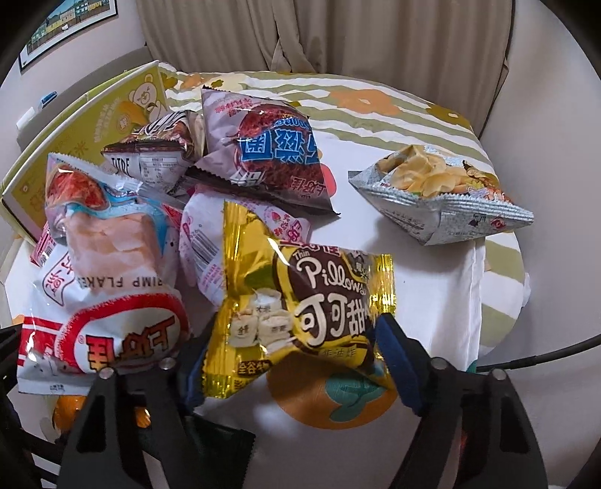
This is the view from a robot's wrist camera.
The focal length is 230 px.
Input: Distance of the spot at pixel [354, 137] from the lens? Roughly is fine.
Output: Estimated at 57 cm.
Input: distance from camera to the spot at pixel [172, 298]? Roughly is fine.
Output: I'd say 8 cm.
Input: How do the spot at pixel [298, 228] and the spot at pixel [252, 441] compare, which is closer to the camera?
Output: The spot at pixel [252, 441] sits closer.
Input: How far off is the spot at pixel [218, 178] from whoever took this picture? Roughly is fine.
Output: About 13 cm from the camera.
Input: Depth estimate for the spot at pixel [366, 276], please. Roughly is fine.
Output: Looks like 12 cm.
